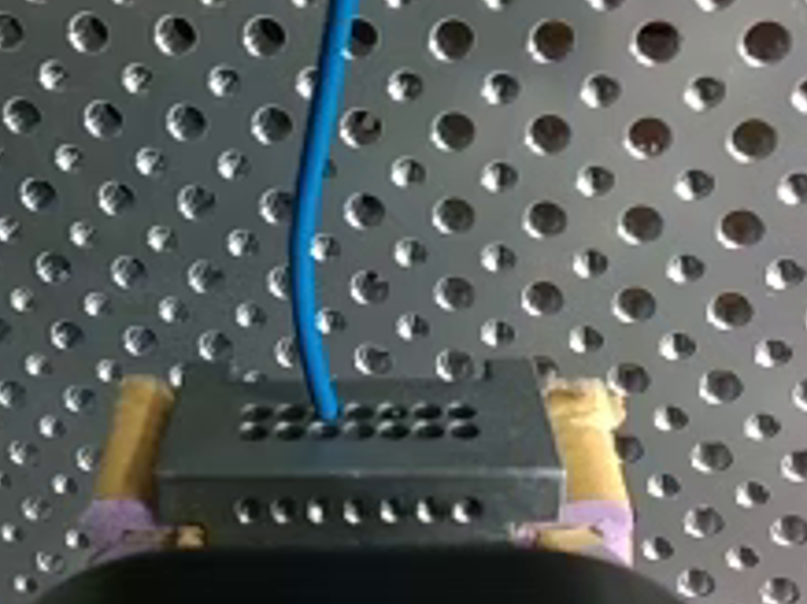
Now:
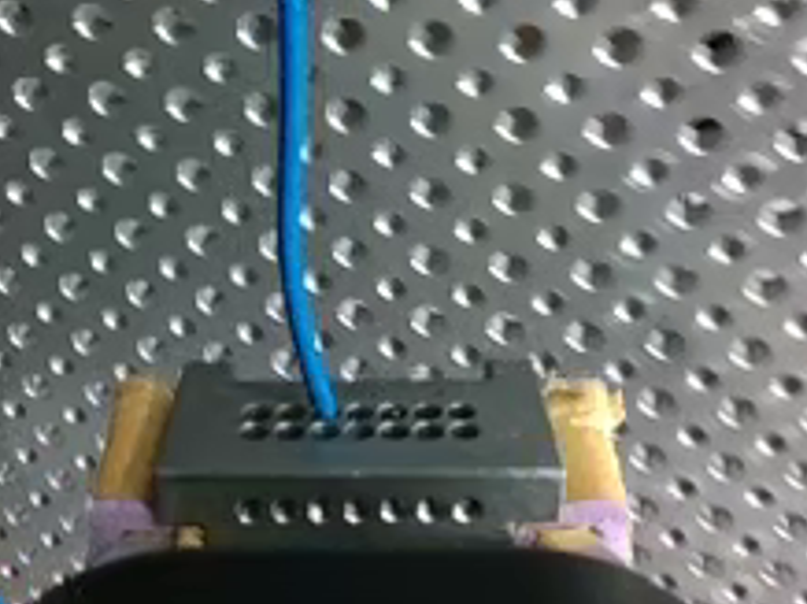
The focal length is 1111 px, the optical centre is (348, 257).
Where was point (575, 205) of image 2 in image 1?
out of view
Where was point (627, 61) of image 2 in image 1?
out of view
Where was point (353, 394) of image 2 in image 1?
on the gripper
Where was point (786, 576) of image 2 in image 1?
out of view
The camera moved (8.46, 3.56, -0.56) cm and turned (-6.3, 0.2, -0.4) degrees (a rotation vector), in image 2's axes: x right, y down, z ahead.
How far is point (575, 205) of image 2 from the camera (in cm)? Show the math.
Same point in image 1: out of view, so can't triangulate
Estimated depth ≈ 26.3 cm
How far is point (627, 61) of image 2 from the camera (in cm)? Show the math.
Same point in image 1: out of view, so can't triangulate
Estimated depth ≈ 24.1 cm
